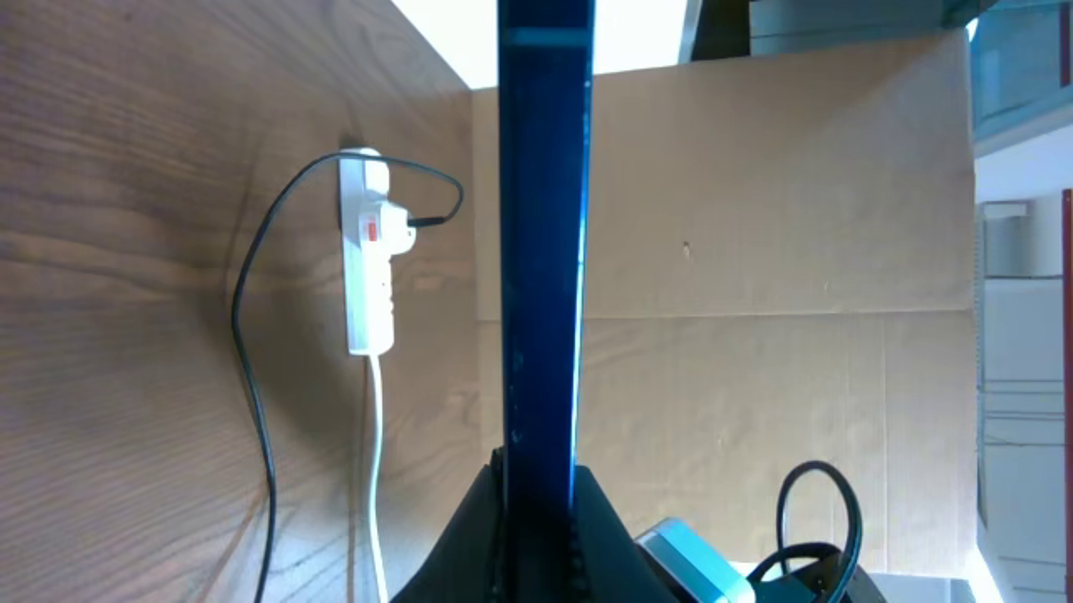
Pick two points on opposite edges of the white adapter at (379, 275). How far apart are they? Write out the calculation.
Physical size: about 19.4 cm
Endpoints: (374, 161), (383, 350)
Size in pixels = sqrt((383 - 374)^2 + (350 - 161)^2) = 189 px
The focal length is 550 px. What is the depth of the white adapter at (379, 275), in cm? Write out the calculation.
Depth = focal length * physical size / size in pixels = 550 * 19.4 / 189 = 56.5 cm
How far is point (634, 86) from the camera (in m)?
0.899
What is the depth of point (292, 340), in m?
0.462
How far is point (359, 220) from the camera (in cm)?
52.2
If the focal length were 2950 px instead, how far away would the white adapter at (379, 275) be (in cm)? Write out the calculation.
Depth = focal length * physical size / size in pixels = 2950 * 19.4 / 189 = 302.8 cm
